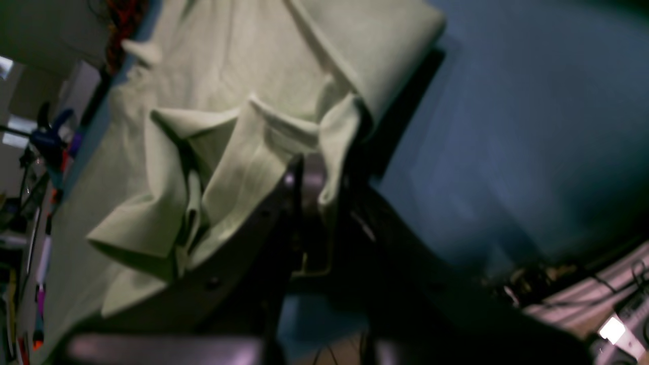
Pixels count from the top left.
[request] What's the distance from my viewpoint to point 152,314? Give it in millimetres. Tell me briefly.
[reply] 50 millimetres from the camera.
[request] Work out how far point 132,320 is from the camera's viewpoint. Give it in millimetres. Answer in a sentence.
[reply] That's 48 millimetres.
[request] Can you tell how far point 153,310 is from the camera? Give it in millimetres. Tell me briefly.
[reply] Close to 51 millimetres.
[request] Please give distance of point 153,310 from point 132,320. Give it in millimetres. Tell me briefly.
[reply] Estimated: 3 millimetres.
